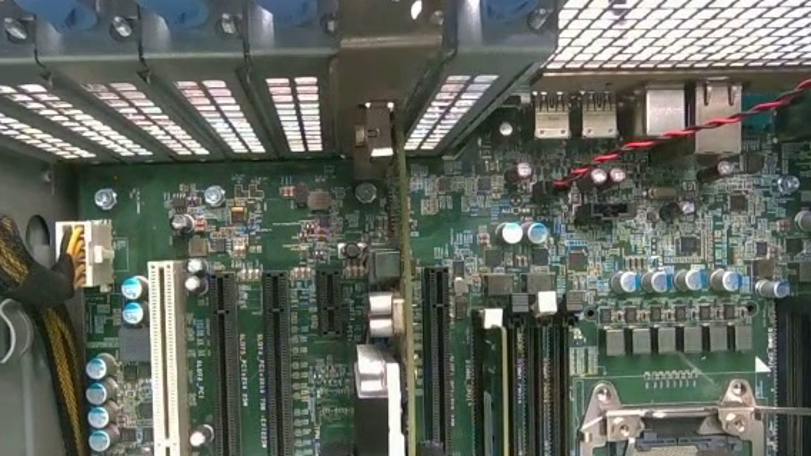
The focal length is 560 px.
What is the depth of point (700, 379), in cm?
22.5
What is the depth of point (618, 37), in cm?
16.0
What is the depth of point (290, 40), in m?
0.11
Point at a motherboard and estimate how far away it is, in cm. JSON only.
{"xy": [597, 313], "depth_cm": 22.3}
